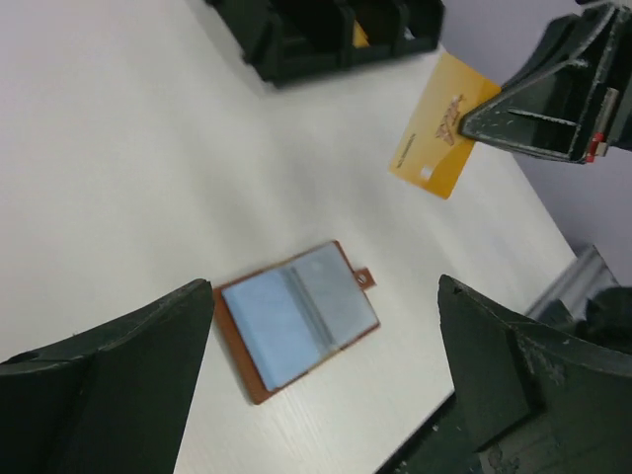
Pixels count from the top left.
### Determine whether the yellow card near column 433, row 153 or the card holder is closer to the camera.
The yellow card

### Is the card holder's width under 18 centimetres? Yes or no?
Yes

